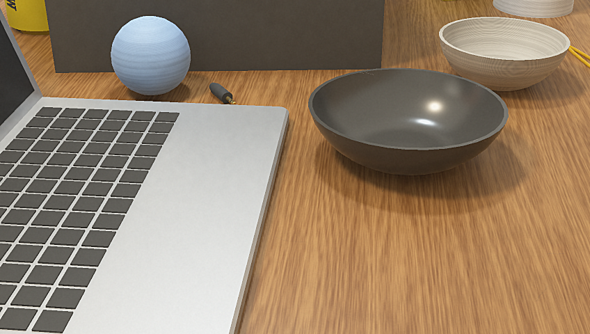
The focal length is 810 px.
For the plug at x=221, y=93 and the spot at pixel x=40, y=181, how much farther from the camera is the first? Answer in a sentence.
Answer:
The plug at x=221, y=93 is farther by 14.0 cm.
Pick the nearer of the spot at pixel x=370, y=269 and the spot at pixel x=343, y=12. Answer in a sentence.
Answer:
The spot at pixel x=370, y=269 is nearer.
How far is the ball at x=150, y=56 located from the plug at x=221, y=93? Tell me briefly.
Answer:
Estimated: 6.7 cm.
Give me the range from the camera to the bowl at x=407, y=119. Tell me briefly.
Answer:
About 63.4 cm.
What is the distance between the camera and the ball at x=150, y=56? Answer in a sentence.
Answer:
The camera is 65.2 cm from the ball at x=150, y=56.
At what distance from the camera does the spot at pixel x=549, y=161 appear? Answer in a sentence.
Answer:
The camera is 59.0 cm from the spot at pixel x=549, y=161.
